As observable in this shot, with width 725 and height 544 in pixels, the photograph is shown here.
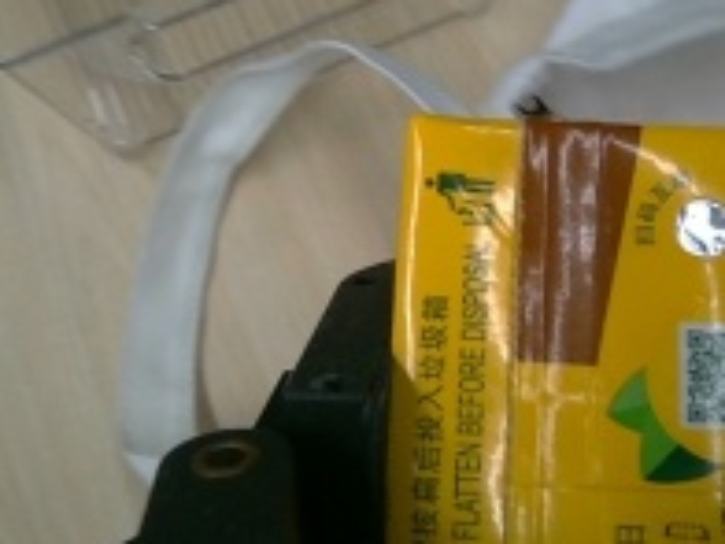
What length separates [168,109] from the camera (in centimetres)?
29.7

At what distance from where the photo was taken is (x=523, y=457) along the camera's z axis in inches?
3.05

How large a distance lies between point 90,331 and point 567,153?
238 mm

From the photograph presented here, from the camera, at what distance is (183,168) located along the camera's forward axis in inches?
11.02

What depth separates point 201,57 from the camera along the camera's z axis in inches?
11.98

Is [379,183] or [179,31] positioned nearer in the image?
[379,183]

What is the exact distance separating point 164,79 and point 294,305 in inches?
3.73

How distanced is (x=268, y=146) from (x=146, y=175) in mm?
43

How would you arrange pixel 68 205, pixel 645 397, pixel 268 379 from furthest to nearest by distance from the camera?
1. pixel 68 205
2. pixel 268 379
3. pixel 645 397

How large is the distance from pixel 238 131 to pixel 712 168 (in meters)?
0.219

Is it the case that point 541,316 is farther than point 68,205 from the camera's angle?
No

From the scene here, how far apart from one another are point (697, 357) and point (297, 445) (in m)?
0.039

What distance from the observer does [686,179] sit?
7.9 centimetres

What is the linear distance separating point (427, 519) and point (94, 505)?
22.6 cm

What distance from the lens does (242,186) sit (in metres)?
0.292

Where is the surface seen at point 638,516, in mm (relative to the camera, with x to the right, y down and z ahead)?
(26, 24, 74)

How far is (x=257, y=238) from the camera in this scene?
0.288 m

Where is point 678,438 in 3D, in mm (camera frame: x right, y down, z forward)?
(31, 16, 75)

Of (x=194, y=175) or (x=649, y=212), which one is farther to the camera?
(x=194, y=175)

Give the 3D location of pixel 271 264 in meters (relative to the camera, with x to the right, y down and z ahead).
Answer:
(-0.030, -0.003, 0.286)

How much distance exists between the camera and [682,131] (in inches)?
3.12

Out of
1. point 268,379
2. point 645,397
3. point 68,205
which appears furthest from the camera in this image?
point 68,205

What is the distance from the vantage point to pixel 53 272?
0.295 metres
